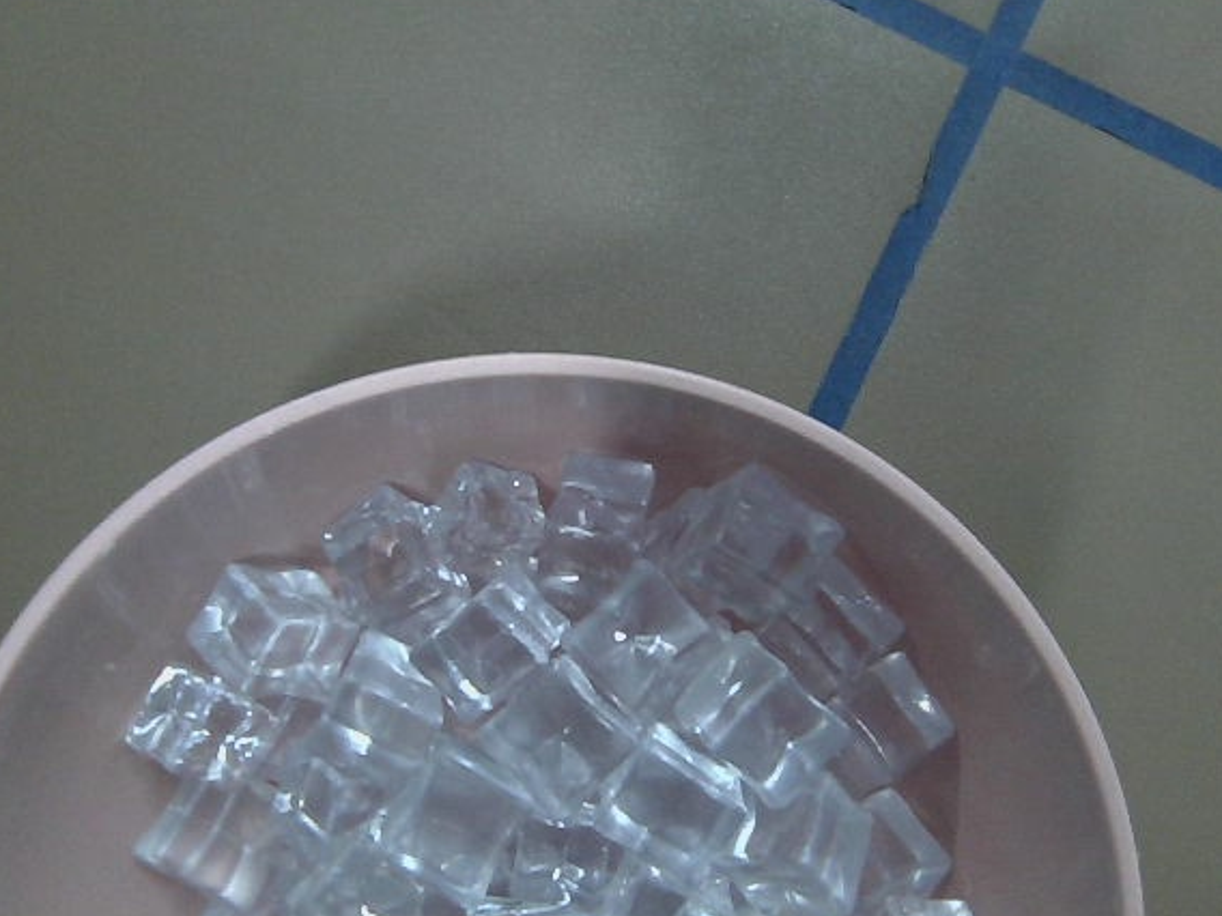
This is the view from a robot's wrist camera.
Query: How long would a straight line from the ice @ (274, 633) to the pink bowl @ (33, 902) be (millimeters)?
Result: 63 mm
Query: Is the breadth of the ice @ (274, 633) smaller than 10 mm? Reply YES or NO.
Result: NO
